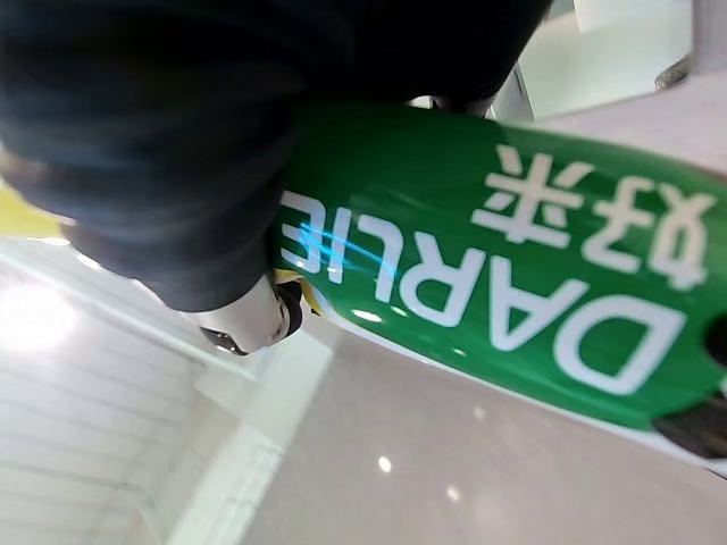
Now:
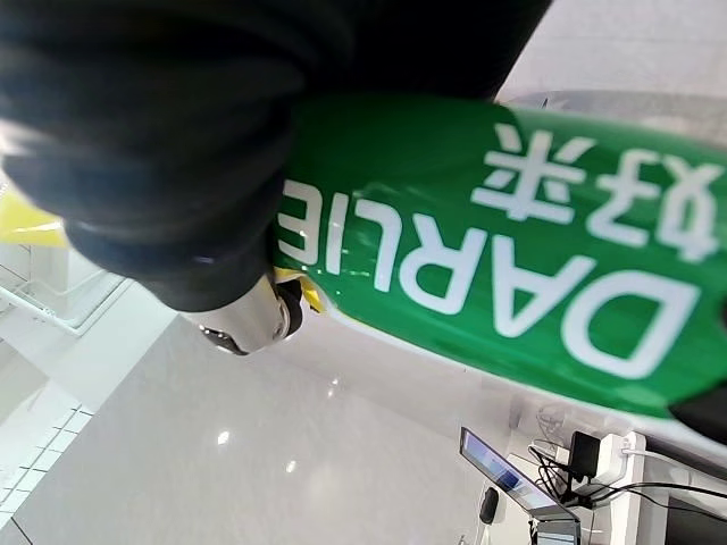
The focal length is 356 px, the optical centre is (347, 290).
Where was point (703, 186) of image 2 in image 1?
moved
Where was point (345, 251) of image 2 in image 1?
moved
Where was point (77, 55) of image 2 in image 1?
on the gripper
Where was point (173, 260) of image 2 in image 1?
on the gripper
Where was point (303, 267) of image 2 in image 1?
moved
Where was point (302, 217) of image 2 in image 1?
moved
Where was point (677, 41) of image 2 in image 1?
out of view
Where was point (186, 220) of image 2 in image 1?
on the gripper
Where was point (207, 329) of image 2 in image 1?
on the gripper
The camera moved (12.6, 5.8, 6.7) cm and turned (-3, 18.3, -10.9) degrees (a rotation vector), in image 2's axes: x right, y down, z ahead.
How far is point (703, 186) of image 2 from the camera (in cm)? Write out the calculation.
Same point in image 1: it moved, so can't triangulate
Depth ≈ 5.3 cm
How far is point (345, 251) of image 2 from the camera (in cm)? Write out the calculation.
Same point in image 1: it moved, so can't triangulate
Depth ≈ 7.8 cm
